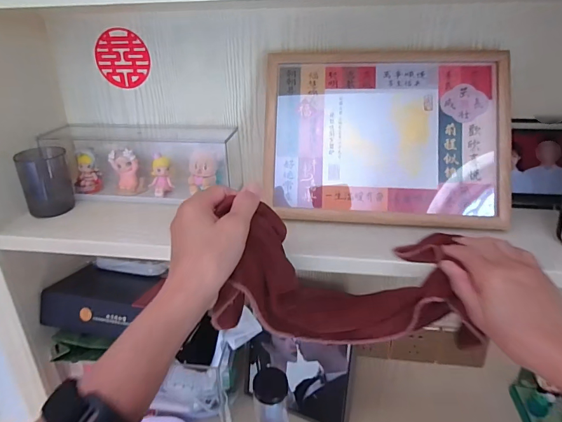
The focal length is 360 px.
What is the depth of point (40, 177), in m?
0.509
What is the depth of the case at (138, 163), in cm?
58.1
